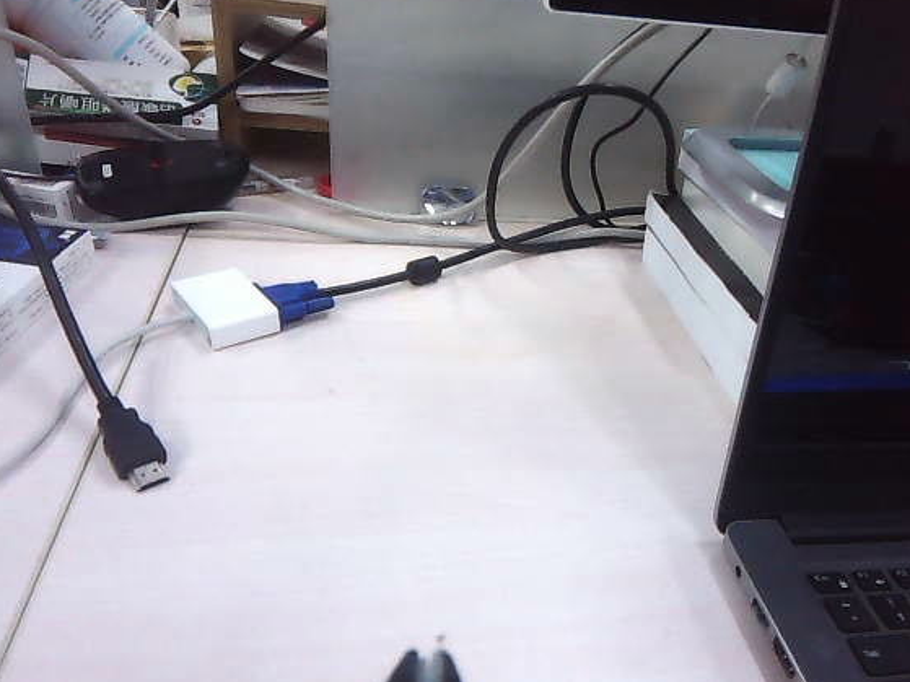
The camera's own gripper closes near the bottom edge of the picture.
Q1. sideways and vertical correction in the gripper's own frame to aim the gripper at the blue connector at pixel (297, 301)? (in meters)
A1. left 0.108 meters, down 0.083 meters

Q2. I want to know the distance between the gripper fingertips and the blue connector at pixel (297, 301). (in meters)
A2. 0.348 meters

